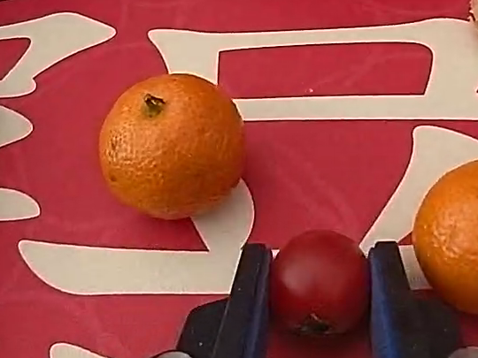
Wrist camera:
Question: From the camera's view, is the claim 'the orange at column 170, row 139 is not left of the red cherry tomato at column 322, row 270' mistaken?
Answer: yes

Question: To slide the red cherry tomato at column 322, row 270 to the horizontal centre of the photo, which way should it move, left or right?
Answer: left

